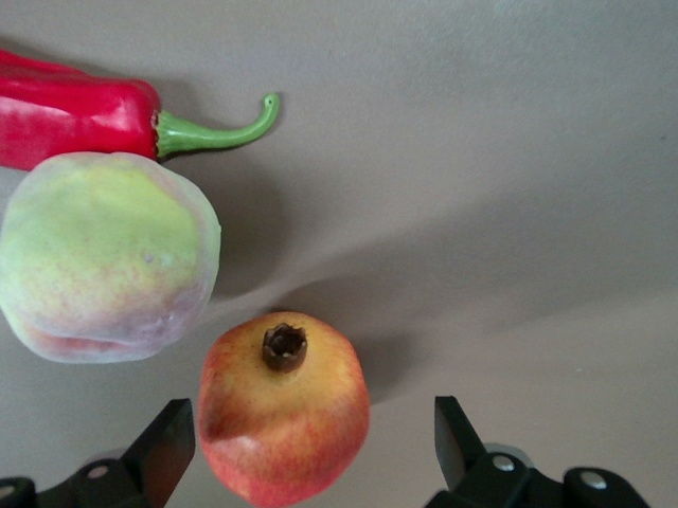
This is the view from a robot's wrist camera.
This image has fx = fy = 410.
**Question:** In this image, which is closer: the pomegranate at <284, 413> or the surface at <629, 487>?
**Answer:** surface at <629, 487>

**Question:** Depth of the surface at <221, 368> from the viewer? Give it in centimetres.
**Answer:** 15.0

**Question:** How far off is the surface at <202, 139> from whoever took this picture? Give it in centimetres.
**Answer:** 16.6

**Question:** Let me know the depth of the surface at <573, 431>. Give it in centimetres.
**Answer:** 23.2

